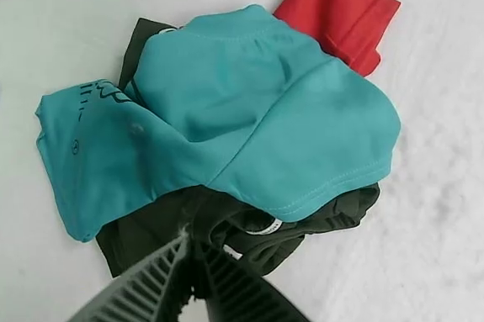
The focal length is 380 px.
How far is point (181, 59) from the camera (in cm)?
25.0
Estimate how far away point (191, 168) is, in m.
0.219
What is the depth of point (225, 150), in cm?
21.6
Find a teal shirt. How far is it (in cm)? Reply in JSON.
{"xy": [249, 113], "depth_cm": 22.7}
